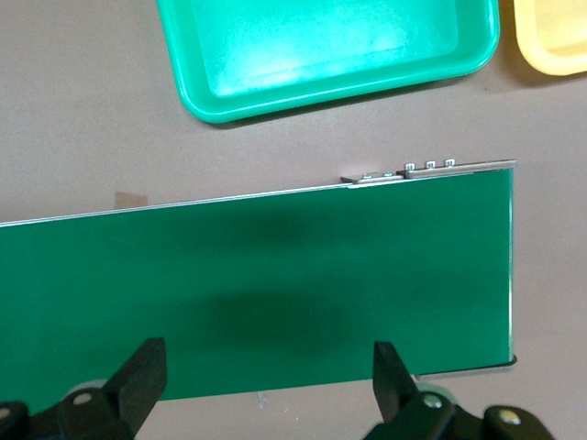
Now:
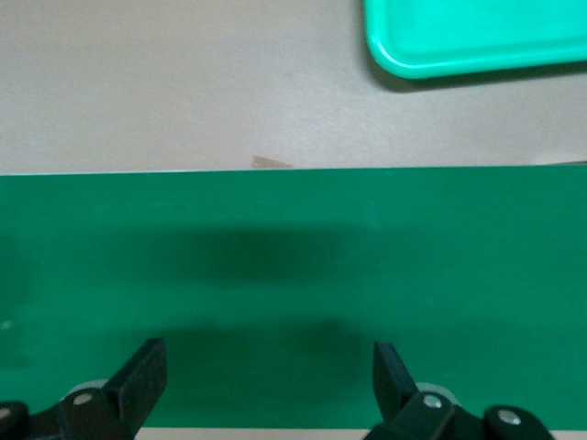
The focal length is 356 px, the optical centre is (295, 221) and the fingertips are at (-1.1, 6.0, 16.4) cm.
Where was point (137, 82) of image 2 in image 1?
[9, 140]
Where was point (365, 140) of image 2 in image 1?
[201, 170]
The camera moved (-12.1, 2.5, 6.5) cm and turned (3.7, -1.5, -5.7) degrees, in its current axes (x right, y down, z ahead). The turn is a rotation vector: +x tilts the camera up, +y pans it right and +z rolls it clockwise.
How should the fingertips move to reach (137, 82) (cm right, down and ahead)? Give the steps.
Match in image 1: (9, 140)
Lens distortion: small
Corrected for the turn = (9, 140) rotated by (-3.7, 1.5, 5.7) degrees = (36, 139)
Parallax in x = 36 − 137 = -101 px
Pixels from centre = 36 − 295 = -259 px
Depth = (focal length × move right − pixels from centre × move ahead) ÷ parallax = (356 × (-12.1) − (-259) × 6.5) ÷ (-101) = (-4307.6 − (-1683.5)) ÷ (-101) = -2624.1 ÷ (-101) = 26.0 cm
Right of the camera ≈ -11.7 cm
Down from the camera ≈ -10.3 cm
Offset = (right, down, depth) − fingertips = (-11.7, -10.3, 26.0) − (-1.1, 6.0, 16.4) = (-10.6, -16.3, 9.6) cm
Between the fingers? no
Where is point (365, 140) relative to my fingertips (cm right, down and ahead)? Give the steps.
Match in image 1: (201, 170)
Lens distortion: small
Corrected for the turn = (201, 170) rotated by (-3.7, 1.5, 5.7) degrees = (216, 185)
Parallax in x = 216 − 365 = -149 px
Pixels from centre = 216 − 295 = -79 px
Depth = (focal length × move right − pixels from centre × move ahead) ÷ parallax = (356 × (-12.1) − (-79) × 6.5) ÷ (-149) = (-4307.6 − (-513.5)) ÷ (-149) = -3794.1 ÷ (-149) = 25.5 cm
Right of the camera = (x − centre x) × depth ÷ focal length = (365 − 295) × 25.5 ÷ 356 = 5.0 cm
Down from the camera = (y − centre y) × depth ÷ focal length = (140 − 221) × 25.5 ÷ 356 = -5.8 cm
Offset = (right, down, depth) − fingertips = (5.0, -5.8, 25.5) − (-1.1, 6.0, 16.4) = (6.1, -11.8, 9.1) cm
Between the fingers? no
